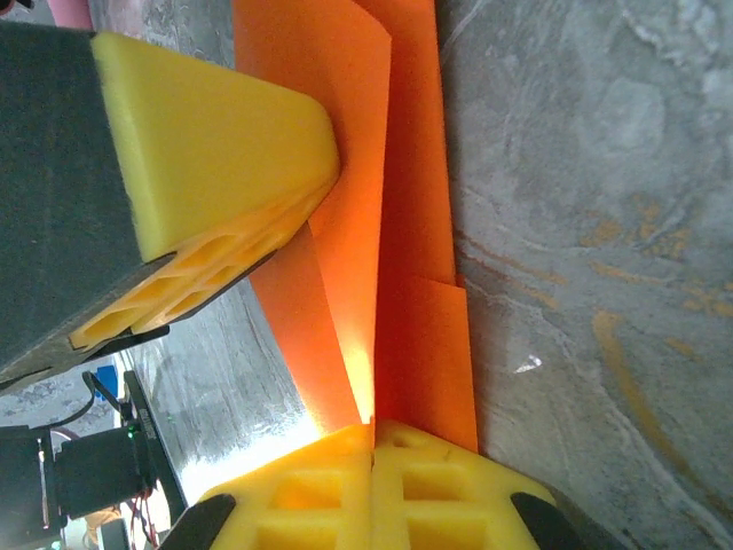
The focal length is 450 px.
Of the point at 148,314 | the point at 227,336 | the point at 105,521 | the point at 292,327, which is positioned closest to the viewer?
the point at 148,314

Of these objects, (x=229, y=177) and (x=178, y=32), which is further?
(x=178, y=32)

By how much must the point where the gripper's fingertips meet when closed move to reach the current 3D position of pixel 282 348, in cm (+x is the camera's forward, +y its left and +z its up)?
(4.6, 2.8, 1.3)

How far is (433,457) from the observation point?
0.243 ft

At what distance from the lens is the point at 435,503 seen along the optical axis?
0.201 feet

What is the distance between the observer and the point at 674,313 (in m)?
0.052

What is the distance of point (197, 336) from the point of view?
232 mm

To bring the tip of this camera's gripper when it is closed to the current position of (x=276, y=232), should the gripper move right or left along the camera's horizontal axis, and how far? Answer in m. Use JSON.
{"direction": "left", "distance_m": 0.021}

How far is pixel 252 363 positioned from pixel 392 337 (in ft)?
0.316

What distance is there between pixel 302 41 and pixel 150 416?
0.394 meters

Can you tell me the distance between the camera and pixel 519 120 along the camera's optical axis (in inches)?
2.63

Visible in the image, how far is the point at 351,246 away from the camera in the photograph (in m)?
0.092

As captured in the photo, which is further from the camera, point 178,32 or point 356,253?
point 178,32

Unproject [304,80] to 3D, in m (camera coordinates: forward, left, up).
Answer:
(0.100, 0.014, 0.044)

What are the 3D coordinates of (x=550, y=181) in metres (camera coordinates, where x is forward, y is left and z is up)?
(0.064, -0.026, 0.013)

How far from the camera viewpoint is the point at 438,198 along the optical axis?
0.079 metres

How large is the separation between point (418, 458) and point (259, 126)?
0.062m

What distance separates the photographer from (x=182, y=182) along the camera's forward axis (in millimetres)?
69

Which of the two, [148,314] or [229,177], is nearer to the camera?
[229,177]

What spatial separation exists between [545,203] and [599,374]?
25 mm

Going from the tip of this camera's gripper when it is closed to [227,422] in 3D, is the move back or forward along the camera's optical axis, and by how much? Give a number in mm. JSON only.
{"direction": "forward", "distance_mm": 112}

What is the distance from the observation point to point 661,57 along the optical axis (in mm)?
51

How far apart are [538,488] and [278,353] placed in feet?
0.332

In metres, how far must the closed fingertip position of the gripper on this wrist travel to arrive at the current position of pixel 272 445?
0.082

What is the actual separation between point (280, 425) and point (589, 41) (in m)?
0.140

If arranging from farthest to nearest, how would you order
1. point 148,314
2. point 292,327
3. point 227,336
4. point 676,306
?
point 227,336 > point 292,327 > point 148,314 > point 676,306

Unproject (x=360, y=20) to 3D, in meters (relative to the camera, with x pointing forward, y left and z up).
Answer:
(0.082, 0.001, 0.047)
